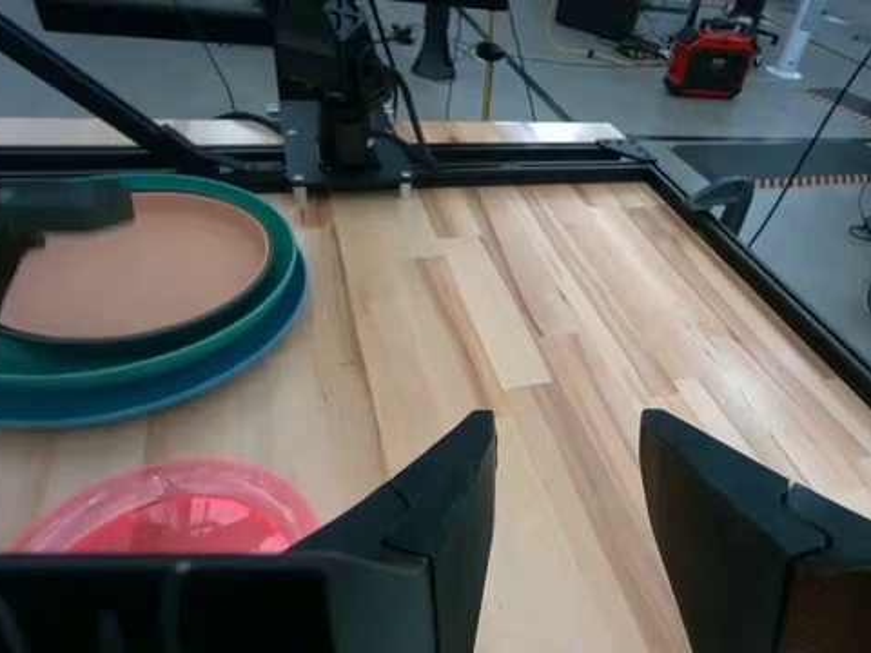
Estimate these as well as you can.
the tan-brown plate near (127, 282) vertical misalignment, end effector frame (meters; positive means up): -0.060
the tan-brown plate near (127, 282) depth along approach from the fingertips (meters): 0.310
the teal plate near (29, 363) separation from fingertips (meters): 0.391
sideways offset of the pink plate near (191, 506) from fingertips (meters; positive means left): 0.197
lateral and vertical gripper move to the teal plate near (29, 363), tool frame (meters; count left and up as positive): 0.308, -0.086
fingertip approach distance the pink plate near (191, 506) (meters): 0.177
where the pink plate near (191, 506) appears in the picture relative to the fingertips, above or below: below
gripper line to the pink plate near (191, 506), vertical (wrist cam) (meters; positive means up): -0.153
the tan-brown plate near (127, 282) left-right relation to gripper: left
